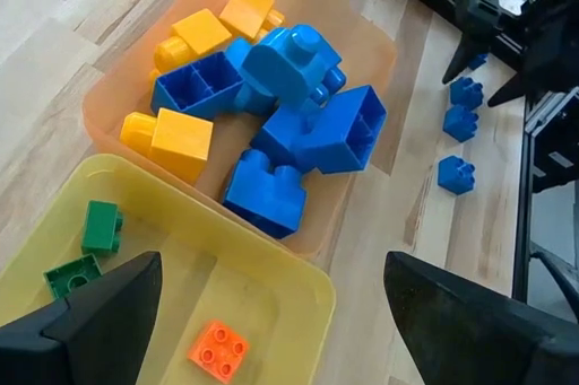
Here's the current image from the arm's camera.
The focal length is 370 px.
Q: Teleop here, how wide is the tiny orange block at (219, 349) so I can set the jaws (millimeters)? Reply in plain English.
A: roughly 34 millimeters
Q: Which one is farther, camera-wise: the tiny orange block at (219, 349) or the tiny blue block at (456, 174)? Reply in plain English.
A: That would be the tiny blue block.
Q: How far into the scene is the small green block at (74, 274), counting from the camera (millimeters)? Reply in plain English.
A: Looks like 237 millimeters.
